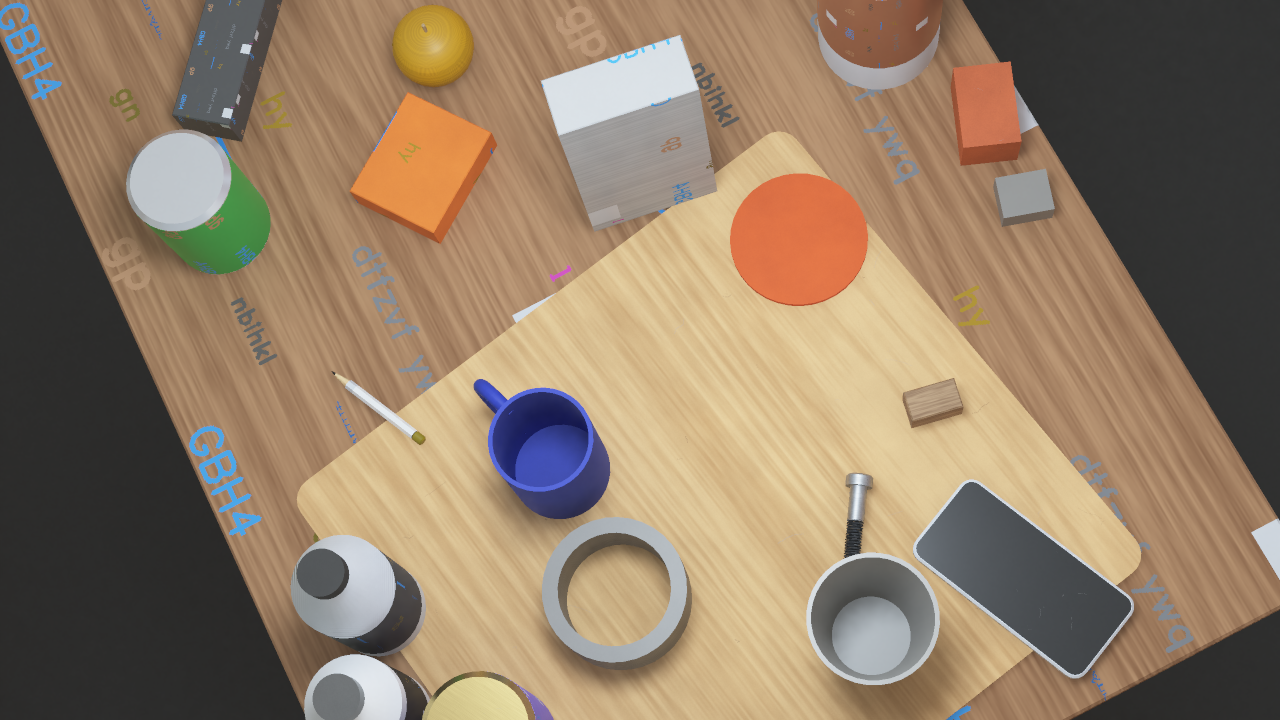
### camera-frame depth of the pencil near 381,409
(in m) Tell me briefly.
Depth: 1.47 meters.

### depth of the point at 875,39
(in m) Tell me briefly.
Depth: 1.42 meters.

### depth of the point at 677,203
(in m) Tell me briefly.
Depth: 1.49 meters.

